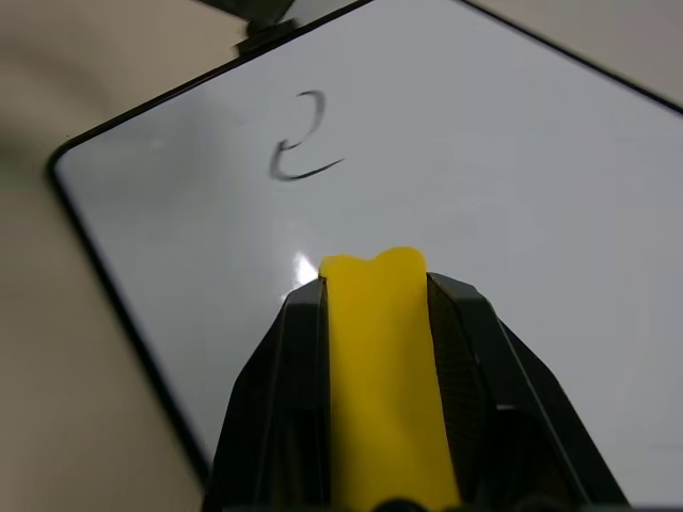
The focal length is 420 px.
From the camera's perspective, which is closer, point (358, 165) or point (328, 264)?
point (328, 264)

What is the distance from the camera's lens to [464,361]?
0.069 m

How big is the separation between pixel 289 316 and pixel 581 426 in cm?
5.1

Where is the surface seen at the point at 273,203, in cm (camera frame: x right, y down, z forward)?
(-2.1, -1.8, 14.2)

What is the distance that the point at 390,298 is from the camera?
9.5cm

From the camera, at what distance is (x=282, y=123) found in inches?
6.32

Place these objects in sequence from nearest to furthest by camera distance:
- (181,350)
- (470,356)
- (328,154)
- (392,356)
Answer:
(470,356) → (392,356) → (181,350) → (328,154)

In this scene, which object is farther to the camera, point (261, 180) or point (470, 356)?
point (261, 180)

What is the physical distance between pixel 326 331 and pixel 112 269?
0.087 m

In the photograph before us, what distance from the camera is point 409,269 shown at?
9.9 cm

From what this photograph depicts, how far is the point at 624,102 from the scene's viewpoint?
157mm

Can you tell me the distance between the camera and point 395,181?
0.144 m

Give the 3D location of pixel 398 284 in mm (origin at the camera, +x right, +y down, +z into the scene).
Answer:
(14, 7, 97)

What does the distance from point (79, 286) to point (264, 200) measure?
6.4 cm

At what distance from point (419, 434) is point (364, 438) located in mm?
11

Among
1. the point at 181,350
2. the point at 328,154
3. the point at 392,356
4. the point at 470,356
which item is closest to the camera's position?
the point at 470,356

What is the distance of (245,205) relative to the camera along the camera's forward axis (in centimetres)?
14.2

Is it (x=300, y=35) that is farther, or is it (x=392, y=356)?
(x=300, y=35)

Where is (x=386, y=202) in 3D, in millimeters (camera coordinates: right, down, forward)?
(17, -18, 140)

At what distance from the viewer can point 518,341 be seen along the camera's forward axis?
71mm

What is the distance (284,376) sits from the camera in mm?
65

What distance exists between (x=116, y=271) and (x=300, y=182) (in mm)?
66

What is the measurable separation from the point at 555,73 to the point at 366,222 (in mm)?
106
